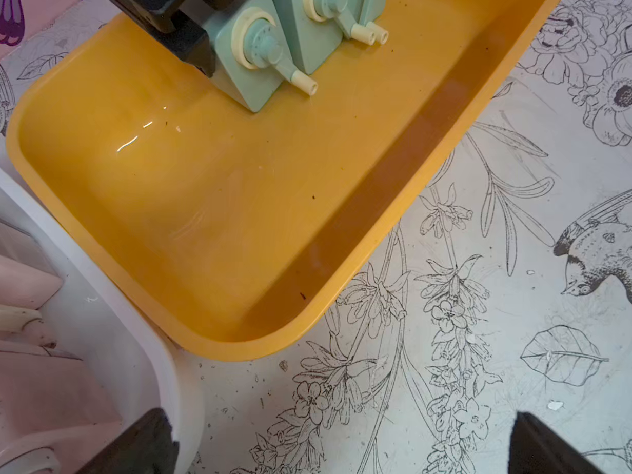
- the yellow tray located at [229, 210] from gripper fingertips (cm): 19
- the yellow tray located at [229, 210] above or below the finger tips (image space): above
